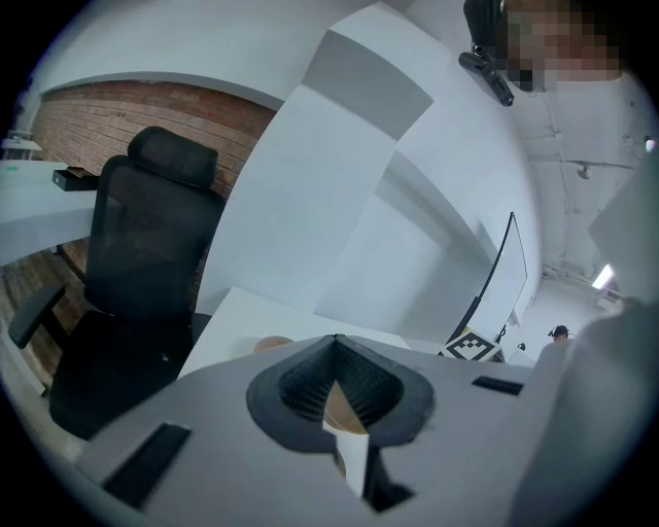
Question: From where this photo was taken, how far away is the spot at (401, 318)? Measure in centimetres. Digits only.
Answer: 95.6

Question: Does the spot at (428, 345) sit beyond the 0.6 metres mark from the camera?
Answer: Yes

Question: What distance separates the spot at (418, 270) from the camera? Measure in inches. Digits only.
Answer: 34.6

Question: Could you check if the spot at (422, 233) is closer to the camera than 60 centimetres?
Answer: No

